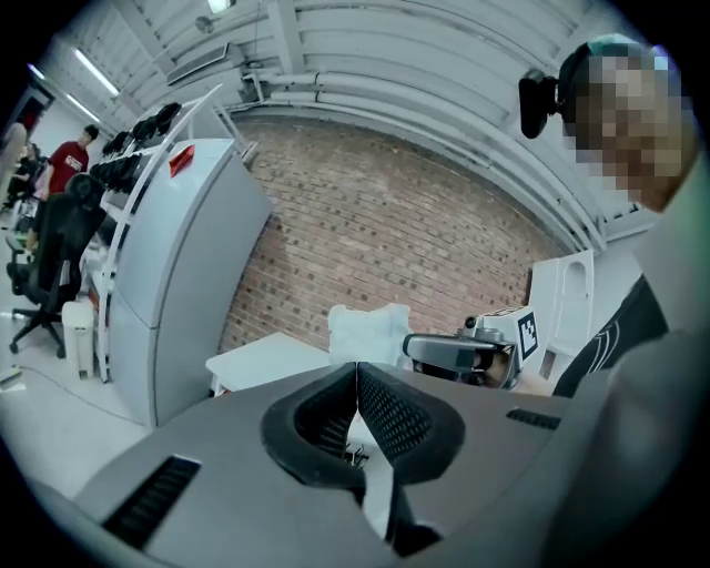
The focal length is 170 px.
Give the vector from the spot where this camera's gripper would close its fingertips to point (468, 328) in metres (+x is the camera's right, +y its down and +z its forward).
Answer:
(0.160, 0.015, 0.110)

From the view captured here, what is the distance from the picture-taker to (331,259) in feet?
3.733

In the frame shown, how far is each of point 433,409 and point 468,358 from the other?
14.3 cm

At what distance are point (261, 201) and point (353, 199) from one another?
65.1 centimetres

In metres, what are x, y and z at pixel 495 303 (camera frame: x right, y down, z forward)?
(1.154, 0.166, 1.157)

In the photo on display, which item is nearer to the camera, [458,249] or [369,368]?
[369,368]

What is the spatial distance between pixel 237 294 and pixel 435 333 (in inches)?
57.57

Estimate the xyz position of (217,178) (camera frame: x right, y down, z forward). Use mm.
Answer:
(-615, -471, 551)

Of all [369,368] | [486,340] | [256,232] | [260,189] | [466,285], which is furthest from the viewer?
[466,285]

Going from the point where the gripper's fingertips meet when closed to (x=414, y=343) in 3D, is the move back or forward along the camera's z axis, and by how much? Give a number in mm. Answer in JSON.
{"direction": "forward", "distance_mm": 61}

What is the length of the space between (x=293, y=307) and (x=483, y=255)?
5.032 ft

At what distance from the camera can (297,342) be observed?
104.3 cm

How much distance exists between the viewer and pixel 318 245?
1.144 metres

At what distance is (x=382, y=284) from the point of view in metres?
1.134

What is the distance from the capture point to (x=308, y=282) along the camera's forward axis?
1.116 m

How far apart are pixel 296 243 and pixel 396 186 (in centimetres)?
89.5

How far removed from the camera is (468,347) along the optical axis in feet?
0.513

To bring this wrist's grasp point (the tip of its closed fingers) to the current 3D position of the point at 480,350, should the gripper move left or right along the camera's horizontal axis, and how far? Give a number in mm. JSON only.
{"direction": "right", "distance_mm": 134}

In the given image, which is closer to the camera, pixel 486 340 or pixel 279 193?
pixel 486 340

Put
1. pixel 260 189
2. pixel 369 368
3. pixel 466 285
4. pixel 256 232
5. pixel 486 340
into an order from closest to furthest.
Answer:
pixel 369 368 < pixel 486 340 < pixel 260 189 < pixel 256 232 < pixel 466 285

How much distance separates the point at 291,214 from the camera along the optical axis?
1.162 metres

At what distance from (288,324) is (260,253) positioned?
1.830 feet

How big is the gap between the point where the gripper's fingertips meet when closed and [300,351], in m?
0.946

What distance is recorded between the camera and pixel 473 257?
3.892 ft

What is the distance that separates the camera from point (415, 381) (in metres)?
0.079

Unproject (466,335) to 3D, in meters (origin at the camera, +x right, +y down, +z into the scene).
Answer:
(0.163, 0.077, 0.216)

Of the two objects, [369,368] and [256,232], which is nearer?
[369,368]
